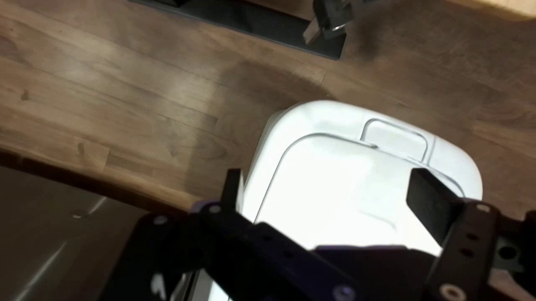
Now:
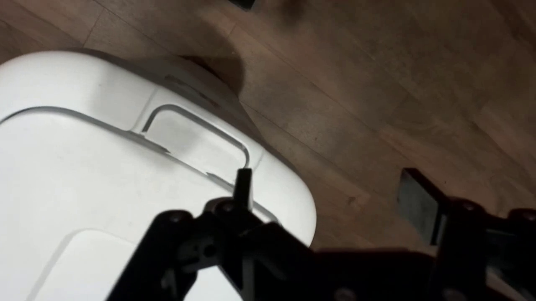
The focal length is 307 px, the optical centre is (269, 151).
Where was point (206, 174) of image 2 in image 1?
[404, 158]
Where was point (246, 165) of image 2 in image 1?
[427, 148]
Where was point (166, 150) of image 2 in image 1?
[377, 147]
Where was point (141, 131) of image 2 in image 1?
[360, 139]
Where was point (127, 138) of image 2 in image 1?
[355, 143]
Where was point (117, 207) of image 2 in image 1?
[353, 190]
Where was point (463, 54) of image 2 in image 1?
[534, 41]
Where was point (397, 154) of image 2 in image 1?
[496, 147]
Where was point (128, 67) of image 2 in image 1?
[345, 102]
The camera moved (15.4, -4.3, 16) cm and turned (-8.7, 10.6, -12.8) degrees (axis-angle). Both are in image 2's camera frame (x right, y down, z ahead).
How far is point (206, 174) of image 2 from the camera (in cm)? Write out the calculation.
Match in image 1: (404, 158)
Lens distortion: small
Corrected for the turn = (404, 158) rotated by (8.7, -10.6, 12.8) degrees = (342, 134)
Shift in x = 342 - 206 = 136 px
Pixels from centre = 342 - 269 = 73 px
Depth = (focal length · move right - pixels from centre · move ahead) / shift = (307 · 15.4 - 73 · 16) / 136 = (4727.8 - 1168) / 136 = 3559.8 / 136 = 26.2 cm
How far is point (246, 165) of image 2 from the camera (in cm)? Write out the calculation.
Match in image 1: (427, 148)
Lens distortion: small
Corrected for the turn = (427, 148) rotated by (8.7, -10.6, 12.8) degrees = (364, 130)
Shift in x = 364 - 246 = 118 px
Pixels from centre = 364 - 269 = 95 px
Depth = (focal length · move right - pixels from centre · move ahead) / shift = (307 · 15.4 - 95 · 16) / 118 = (4727.8 - 1520) / 118 = 3207.8 / 118 = 27.2 cm
